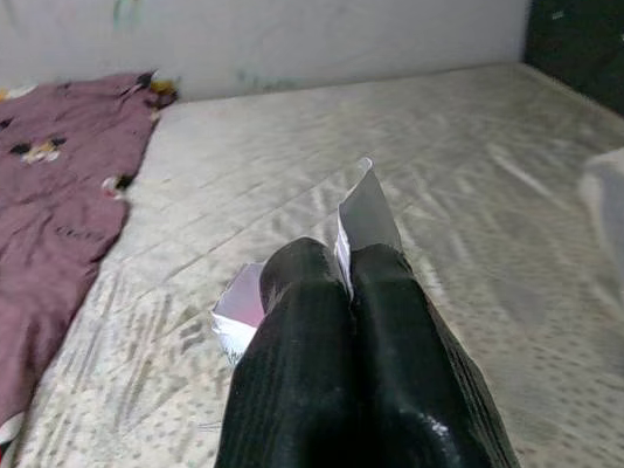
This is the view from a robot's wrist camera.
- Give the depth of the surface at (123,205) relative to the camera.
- It's about 895 millimetres away.
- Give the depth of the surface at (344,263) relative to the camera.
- It's about 89 millimetres away.
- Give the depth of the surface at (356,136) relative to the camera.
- It's about 1086 millimetres away.
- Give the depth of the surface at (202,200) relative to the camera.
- It's about 905 millimetres away.
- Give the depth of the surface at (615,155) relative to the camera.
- It's about 741 millimetres away.
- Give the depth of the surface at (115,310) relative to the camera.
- It's about 677 millimetres away.
